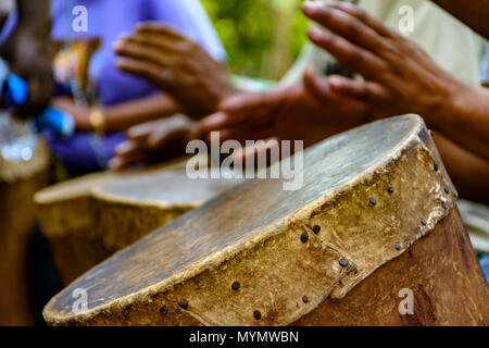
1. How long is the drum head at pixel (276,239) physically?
Roughly 12.2 in
